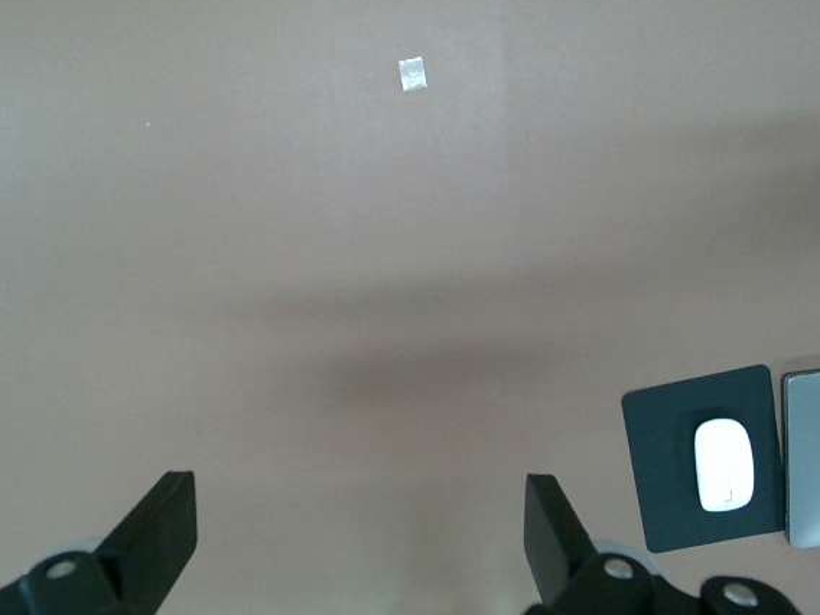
(1) Would you mind estimating how wide the white mouse is?
Solution: 6.0 centimeters
(2) the depth at the white mouse?
Solution: 60.9 centimeters
